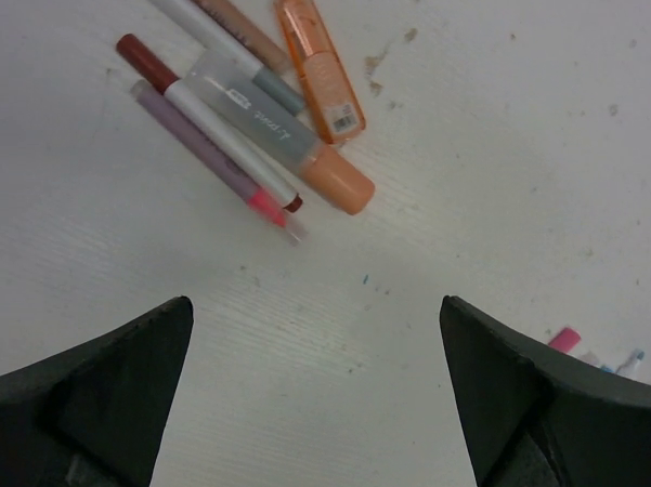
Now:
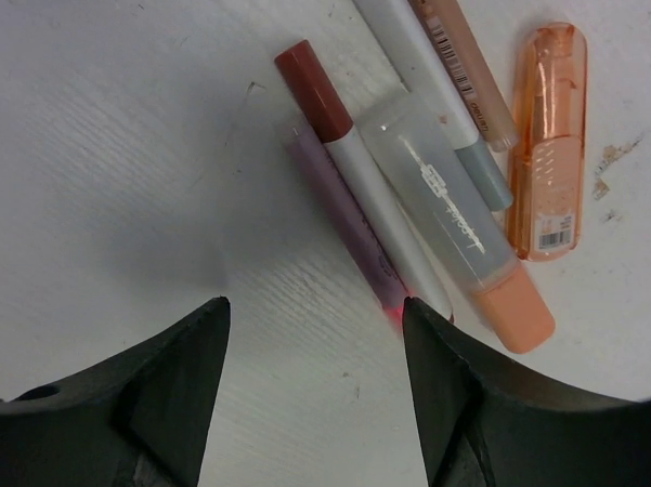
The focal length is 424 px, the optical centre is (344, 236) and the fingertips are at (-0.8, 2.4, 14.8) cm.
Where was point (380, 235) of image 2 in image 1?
[221, 147]
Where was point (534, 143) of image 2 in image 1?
[302, 62]
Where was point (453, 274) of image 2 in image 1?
[283, 164]
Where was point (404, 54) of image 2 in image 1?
[194, 27]
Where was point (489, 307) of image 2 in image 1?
[319, 182]
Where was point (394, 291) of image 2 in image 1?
[246, 185]
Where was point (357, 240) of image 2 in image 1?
[207, 154]
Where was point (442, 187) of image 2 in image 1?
[246, 102]
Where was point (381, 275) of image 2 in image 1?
[233, 176]
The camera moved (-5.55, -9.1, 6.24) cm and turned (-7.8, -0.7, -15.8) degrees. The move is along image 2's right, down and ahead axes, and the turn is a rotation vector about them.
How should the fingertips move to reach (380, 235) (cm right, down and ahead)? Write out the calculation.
Same point in image 1: (221, 147)
Lens distortion: small
With the camera's turn undone = (221, 147) rotated by (7.8, 0.7, 15.8) degrees = (259, 54)
Disparity in y = 54 - 235 = -181 px
Pixels from centre = 54 - 236 = -182 px
Depth = (focal length * move down - pixels from centre * move ahead) / disparity = (424 * (-9.1) - (-182) * 6.24) / (-181) = (-3858.4 - (-1135.68)) / (-181) = -2722.72 / (-181) = 15.0 cm
Right of the camera = (x - centre x) * depth / focal length = (380 - 344) * 15.0 / 424 = 1.3 cm
Down from the camera = (y - centre y) * depth / focal length = (235 - 236) * 15.0 / 424 = 0.0 cm
From the fingertips = (right, down, depth) - fingertips = (1.3, 0.0, 15.0) - (-0.8, 2.4, 14.8) = (2.1, -2.4, 0.2) cm
Would the fingertips close on that exact spot? no
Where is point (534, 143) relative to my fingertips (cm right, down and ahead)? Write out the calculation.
Same point in image 1: (302, 62)
Lens distortion: small
With the camera's turn undone = (302, 62) rotated by (7.8, 0.7, 15.8) degrees = (365, -14)
Disparity in x = 365 - 534 = -169 px
Pixels from centre = 365 - 344 = 21 px
Depth = (focal length * move right - pixels from centre * move ahead) / disparity = (424 * (-5.55) - 21 * 6.24) / (-169) = (-2353.2 - 131.04) / (-169) = -2484.24 / (-169) = 14.7 cm
Right of the camera = (x - centre x) * depth / focal length = (534 - 344) * 14.7 / 424 = 6.6 cm
Down from the camera = (y - centre y) * depth / focal length = (143 - 236) * 14.7 / 424 = -3.2 cm
From the fingertips = (right, down, depth) - fingertips = (6.6, -3.2, 14.7) - (-0.8, 2.4, 14.8) = (7.4, -5.6, -0.1) cm
Would the fingertips close on that exact spot? no
